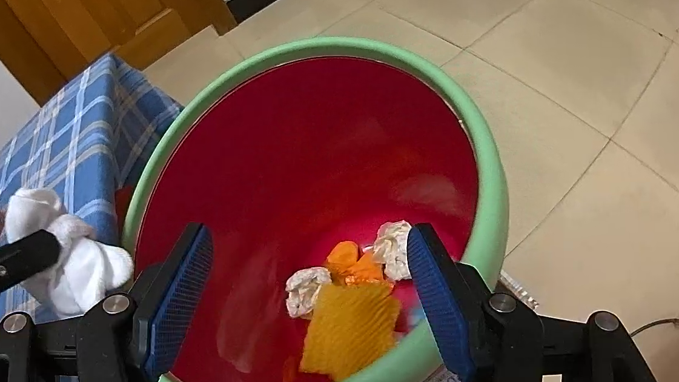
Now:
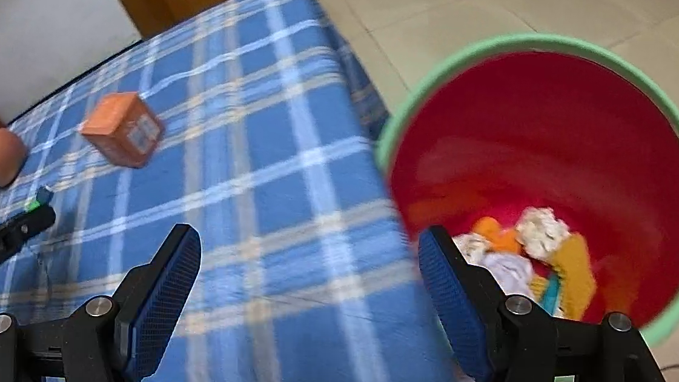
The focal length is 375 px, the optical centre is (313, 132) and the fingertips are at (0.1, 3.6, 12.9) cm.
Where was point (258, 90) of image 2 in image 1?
[54, 172]
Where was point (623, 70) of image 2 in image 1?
[386, 57]
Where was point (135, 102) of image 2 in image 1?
out of view
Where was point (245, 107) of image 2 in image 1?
[44, 188]
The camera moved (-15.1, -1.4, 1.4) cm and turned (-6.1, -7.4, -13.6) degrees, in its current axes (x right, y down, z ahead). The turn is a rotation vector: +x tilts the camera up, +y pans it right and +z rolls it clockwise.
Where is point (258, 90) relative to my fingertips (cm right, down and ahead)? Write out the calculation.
In image 1: (54, 172)
Lens distortion: too large to triangulate
Estimated depth ≈ 28.9 cm
Right of the camera = (x - centre x) * depth / focal length = (258 - 313) * 28.9 / 375 = -4.2 cm
Down from the camera = (y - centre y) * depth / focal length = (90 - 132) * 28.9 / 375 = -3.2 cm
Offset = (right, down, depth) - fingertips = (-4.2, -3.2, 28.9) - (0.1, 3.6, 12.9) = (-4.3, -6.8, 16.0) cm
Would the fingertips close on that exact spot? no
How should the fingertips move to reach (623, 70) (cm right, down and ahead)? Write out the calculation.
In image 1: (386, 57)
Lens distortion: too large to triangulate
Estimated depth ≈ 20.7 cm
Right of the camera ≈ 23.4 cm
Down from the camera ≈ -4.7 cm
Offset = (right, down, depth) - fingertips = (23.4, -4.7, 20.7) - (0.1, 3.6, 12.9) = (23.3, -8.3, 7.8) cm
Would the fingertips close on that exact spot? no
